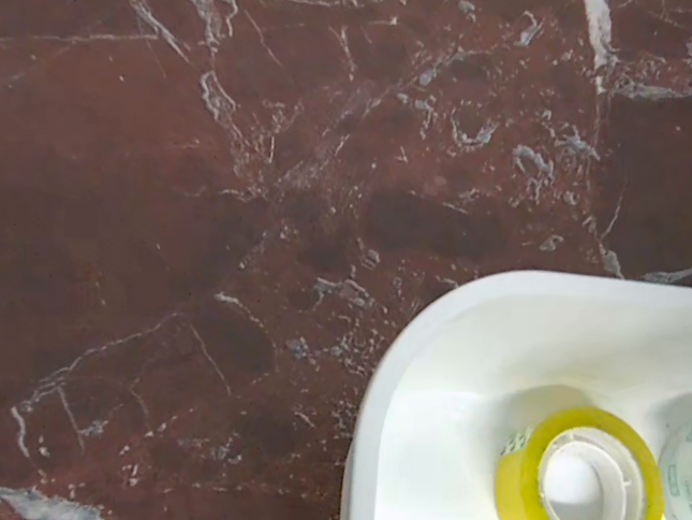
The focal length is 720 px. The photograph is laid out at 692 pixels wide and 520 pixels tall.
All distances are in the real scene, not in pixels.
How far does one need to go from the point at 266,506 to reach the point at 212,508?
0.017 m

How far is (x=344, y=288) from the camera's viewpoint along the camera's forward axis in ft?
0.808

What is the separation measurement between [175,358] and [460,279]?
0.334 feet

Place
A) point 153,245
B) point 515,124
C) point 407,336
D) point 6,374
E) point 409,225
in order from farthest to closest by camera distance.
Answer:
point 515,124 > point 409,225 > point 153,245 > point 6,374 > point 407,336

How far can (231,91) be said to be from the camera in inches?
10.27

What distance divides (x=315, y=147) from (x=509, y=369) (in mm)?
97

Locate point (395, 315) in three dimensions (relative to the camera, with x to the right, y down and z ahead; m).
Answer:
(0.016, 0.019, 0.247)

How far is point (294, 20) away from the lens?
27.6 centimetres

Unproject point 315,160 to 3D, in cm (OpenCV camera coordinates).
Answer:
(-1.1, -3.1, 26.0)

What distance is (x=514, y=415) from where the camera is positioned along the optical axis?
0.242 m

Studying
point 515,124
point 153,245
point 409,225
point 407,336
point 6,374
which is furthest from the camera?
point 515,124

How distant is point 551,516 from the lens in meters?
0.219

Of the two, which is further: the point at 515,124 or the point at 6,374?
the point at 515,124

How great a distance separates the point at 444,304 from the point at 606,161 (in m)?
0.137

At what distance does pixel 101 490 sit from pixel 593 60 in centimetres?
23.7

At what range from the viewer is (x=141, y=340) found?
224 mm

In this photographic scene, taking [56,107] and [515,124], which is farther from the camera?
[515,124]

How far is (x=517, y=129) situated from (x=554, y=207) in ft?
0.102

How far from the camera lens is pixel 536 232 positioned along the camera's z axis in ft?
0.890

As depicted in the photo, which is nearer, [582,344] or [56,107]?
[582,344]

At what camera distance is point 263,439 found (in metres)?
0.223

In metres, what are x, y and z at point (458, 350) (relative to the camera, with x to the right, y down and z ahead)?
(0.033, 0.026, 0.215)

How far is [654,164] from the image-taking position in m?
0.293
